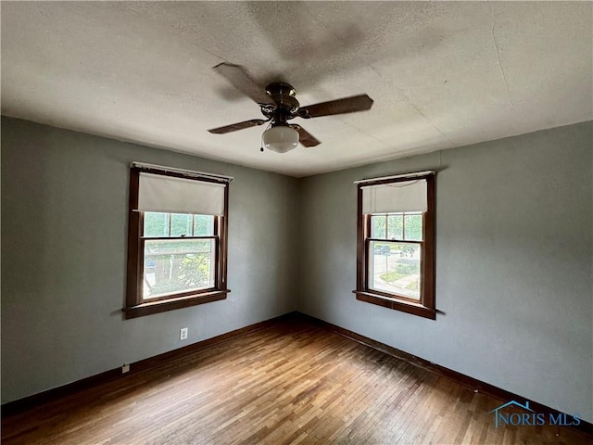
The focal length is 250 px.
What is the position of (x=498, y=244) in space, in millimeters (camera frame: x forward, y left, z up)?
(2311, -1878, -202)

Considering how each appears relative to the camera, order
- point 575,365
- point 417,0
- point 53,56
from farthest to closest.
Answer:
1. point 575,365
2. point 53,56
3. point 417,0

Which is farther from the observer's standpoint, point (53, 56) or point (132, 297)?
point (132, 297)

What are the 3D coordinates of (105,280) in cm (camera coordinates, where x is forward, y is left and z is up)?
(243, 187, -56)

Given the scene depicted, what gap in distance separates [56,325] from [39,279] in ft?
1.44

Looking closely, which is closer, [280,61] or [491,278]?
[280,61]

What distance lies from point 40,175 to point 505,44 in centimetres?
332

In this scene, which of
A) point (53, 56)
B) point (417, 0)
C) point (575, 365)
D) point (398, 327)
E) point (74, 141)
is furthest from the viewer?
point (398, 327)

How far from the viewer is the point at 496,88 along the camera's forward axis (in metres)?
1.52

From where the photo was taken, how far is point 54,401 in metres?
2.11

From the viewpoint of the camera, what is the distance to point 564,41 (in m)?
1.12

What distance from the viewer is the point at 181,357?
284 centimetres

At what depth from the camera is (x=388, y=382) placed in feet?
8.03

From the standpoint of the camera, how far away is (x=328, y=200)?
3.77m

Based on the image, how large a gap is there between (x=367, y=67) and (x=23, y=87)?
6.93 ft

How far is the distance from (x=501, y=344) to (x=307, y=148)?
262 centimetres

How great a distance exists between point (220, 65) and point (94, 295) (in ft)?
7.94

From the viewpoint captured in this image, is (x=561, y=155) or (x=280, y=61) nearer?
(x=280, y=61)

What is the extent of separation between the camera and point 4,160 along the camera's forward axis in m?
1.98

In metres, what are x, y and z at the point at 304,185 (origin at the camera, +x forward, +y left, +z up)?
(4.14, -0.13, 0.61)

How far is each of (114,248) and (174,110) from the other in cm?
155

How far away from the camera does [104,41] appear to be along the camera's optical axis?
1.17 metres

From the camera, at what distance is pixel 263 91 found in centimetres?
154
